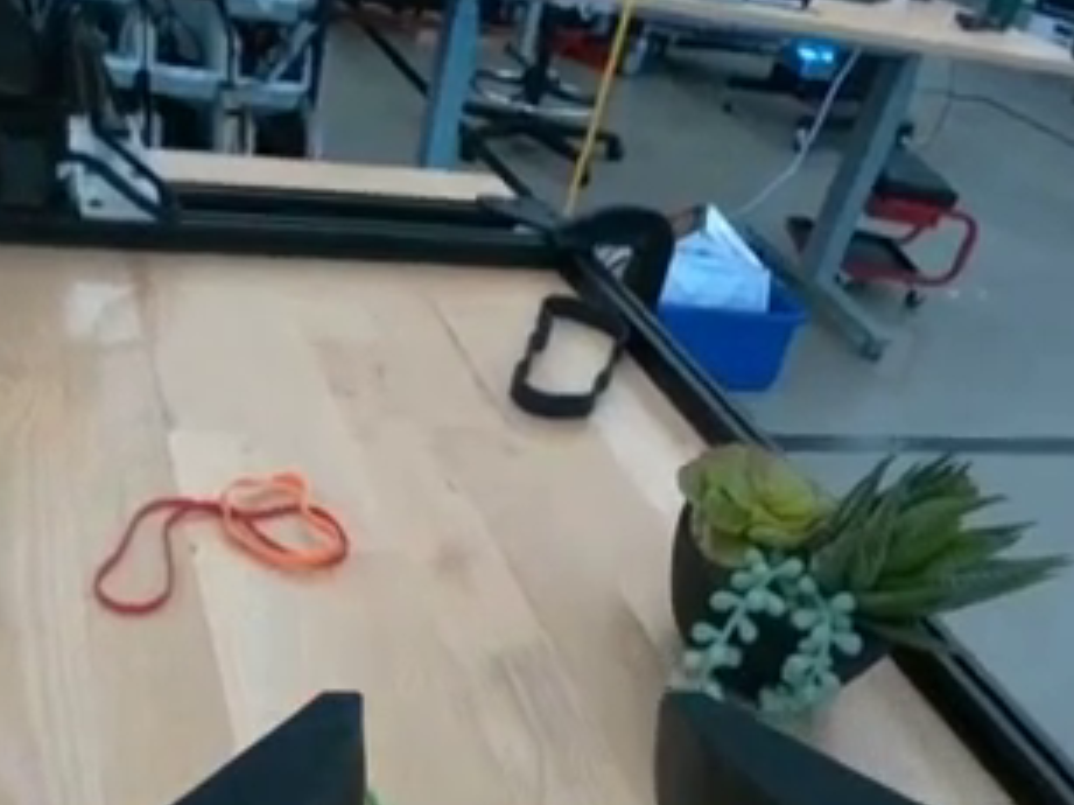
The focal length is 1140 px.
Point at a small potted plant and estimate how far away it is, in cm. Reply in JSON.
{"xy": [816, 575], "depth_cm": 41.9}
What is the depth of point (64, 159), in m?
0.679
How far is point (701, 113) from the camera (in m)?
3.975
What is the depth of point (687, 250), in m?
2.505
